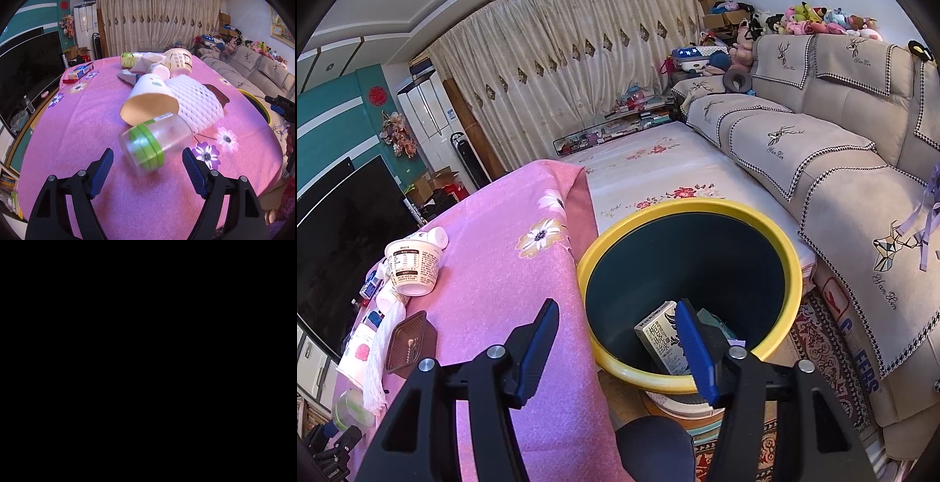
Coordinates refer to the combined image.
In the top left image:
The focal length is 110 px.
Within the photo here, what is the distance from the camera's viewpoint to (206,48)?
5.505 feet

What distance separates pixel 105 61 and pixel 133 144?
1.439 ft

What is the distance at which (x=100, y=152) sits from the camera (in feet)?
0.476

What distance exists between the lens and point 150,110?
0.150 meters

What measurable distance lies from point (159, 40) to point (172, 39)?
33.3 centimetres

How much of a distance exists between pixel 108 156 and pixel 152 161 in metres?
0.041

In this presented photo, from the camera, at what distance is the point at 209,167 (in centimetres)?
12.6

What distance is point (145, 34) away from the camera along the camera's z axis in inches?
86.14

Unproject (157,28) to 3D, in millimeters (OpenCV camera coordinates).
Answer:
(256, -2244, 2032)

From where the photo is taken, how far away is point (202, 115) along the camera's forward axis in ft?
0.498

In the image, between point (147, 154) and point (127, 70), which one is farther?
point (127, 70)

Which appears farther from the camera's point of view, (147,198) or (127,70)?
(127,70)

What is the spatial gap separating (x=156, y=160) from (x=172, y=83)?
157mm

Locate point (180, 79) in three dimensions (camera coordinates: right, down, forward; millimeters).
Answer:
(68, -83, 209)

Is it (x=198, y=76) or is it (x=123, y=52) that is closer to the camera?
(x=198, y=76)

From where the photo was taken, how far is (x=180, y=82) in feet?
0.666

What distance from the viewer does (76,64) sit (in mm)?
1540
